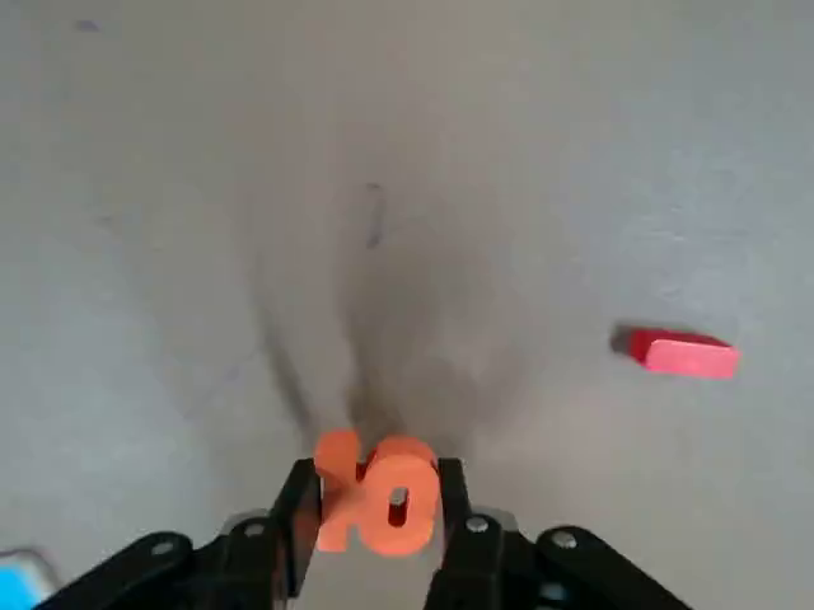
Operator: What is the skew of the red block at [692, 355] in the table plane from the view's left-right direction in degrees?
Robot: 9
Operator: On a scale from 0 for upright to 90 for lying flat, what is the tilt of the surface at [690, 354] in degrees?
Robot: 87
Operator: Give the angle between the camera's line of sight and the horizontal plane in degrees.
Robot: 74
